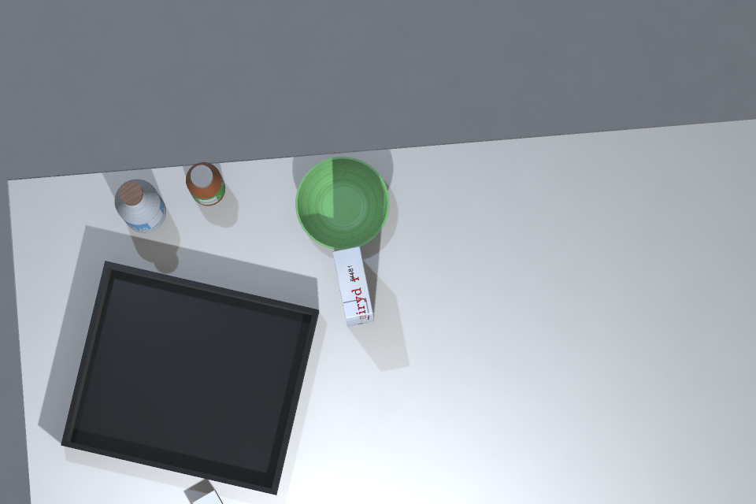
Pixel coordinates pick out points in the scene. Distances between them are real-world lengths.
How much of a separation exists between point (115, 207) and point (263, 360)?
0.30 metres

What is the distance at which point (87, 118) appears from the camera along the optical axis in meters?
5.04

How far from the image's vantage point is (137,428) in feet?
13.43

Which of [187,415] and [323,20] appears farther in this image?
[323,20]

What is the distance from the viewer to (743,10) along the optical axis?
5060 mm

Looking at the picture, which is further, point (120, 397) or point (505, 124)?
point (505, 124)

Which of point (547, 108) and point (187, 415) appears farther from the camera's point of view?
point (547, 108)

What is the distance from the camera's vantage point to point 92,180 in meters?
4.13

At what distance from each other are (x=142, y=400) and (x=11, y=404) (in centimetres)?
95.1

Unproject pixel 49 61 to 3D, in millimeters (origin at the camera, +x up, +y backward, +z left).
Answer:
(326, -5054, 564)

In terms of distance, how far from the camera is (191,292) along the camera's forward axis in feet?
13.48

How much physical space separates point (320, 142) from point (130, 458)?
1.13m

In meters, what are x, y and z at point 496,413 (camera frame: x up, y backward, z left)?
(-0.225, -4.096, -0.165)

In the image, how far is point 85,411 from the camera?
4094 mm

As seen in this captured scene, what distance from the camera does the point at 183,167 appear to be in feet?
13.55

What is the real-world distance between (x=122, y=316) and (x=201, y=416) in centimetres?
17.7

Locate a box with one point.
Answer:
(353, 286)

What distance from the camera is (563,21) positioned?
5059 mm
